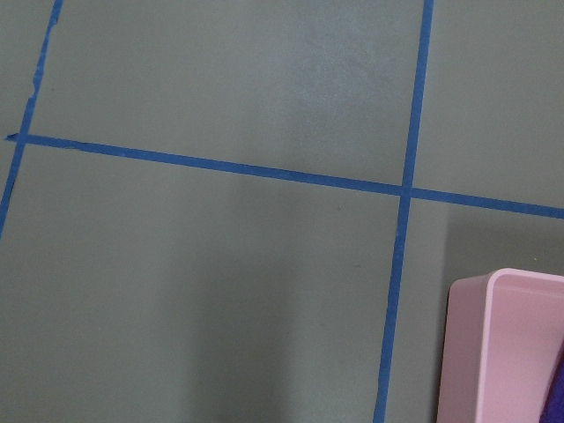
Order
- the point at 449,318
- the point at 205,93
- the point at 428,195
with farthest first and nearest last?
the point at 205,93, the point at 428,195, the point at 449,318

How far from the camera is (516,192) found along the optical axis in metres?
0.395

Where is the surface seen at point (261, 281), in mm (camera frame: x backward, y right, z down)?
(-396, -21, 69)

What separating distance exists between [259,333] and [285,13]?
33.2 cm

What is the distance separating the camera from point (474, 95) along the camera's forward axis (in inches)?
16.19

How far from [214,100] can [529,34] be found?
0.332 metres

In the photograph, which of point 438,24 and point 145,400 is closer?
point 145,400

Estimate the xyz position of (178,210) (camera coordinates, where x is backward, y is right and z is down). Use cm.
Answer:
(-41.0, -10.5, 0.0)

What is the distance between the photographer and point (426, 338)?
380 mm

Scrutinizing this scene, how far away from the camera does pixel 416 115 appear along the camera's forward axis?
16.20 inches

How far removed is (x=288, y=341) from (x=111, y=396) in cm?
17.6

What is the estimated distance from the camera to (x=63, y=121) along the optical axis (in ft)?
1.415

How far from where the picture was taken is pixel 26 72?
442 millimetres

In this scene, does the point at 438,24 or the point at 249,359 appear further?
the point at 438,24

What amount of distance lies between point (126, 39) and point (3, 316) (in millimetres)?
313

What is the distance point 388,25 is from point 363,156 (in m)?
0.145

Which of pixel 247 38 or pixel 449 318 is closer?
pixel 449 318

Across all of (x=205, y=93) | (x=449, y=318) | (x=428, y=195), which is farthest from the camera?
(x=205, y=93)

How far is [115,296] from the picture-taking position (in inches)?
15.77

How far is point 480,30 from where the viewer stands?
0.421 m

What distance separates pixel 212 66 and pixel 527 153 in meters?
0.330

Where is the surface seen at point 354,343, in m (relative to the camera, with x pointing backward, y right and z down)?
(-0.383, 0.067, 0.125)

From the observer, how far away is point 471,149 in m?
0.404
